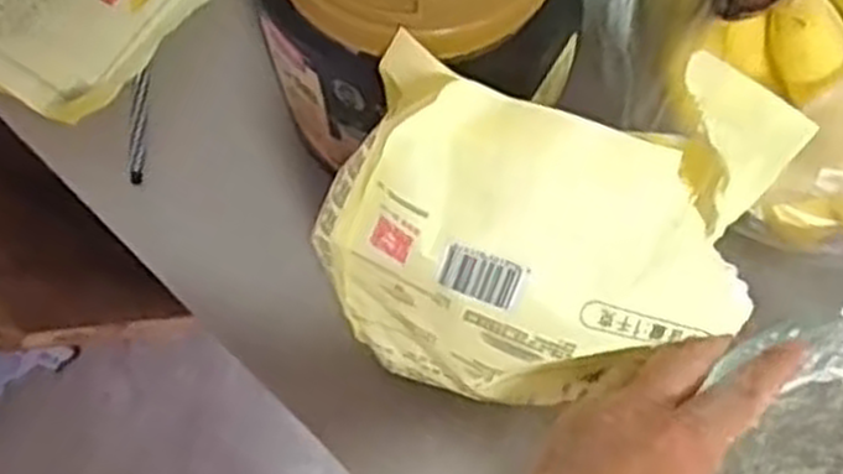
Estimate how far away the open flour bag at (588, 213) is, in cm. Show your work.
Opposite edges: (332, 181), (779, 177)
Actual size ≈ 17.8 cm
Apparent size = √((779 - 332)² + (181 - 177)²) = 447 px
Focal length ≈ 990 px
Depth = focal length × actual size / apparent size = 990 × 17.8 / 447 = 39.4 cm
